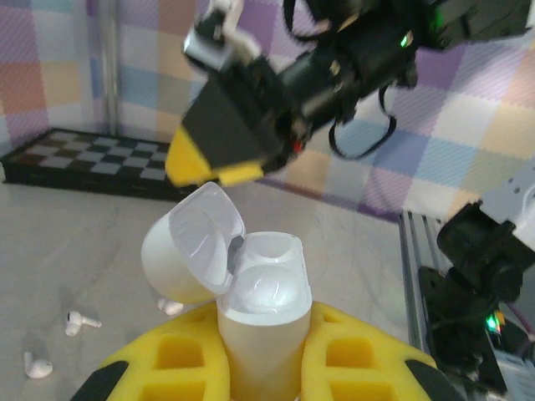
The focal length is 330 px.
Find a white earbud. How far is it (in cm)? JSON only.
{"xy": [36, 369], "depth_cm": 27.3}
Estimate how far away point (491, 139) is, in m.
0.609
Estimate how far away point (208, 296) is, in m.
0.066
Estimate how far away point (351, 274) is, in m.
0.478
